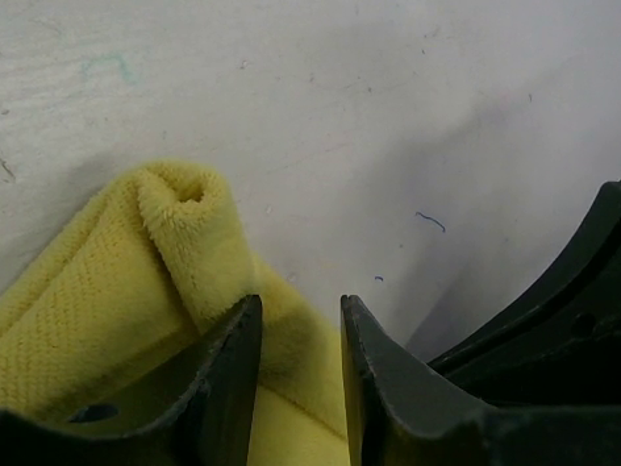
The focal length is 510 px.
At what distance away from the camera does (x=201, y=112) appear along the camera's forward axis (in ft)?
0.51

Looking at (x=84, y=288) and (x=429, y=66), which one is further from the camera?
(x=429, y=66)

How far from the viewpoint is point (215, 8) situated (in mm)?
158

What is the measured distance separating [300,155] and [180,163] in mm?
59

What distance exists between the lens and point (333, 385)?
163 millimetres

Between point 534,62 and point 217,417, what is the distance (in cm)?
31.1

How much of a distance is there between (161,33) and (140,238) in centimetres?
6.2

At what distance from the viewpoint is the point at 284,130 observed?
0.578 ft

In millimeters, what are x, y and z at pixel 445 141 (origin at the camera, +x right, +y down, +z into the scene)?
(65, -44, 243)

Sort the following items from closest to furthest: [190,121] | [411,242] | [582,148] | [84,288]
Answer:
[84,288] < [190,121] < [411,242] < [582,148]

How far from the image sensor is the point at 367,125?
0.20 m

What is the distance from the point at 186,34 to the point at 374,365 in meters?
0.11

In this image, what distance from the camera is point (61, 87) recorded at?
12.8 cm

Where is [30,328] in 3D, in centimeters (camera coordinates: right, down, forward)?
(-6.1, 2.1, 11.4)

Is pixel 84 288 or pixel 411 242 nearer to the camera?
pixel 84 288

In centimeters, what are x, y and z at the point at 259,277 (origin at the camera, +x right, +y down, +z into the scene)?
(-1.5, 1.3, 15.0)

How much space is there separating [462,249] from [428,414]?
7.47 inches

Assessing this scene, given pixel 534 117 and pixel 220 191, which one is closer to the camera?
pixel 220 191

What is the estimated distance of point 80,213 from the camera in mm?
127

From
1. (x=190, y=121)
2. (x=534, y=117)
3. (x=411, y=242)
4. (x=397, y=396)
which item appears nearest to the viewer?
(x=397, y=396)

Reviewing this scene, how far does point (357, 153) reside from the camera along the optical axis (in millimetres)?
200

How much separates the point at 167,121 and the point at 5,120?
4.1 cm

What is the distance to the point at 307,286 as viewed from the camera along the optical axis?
18.1cm
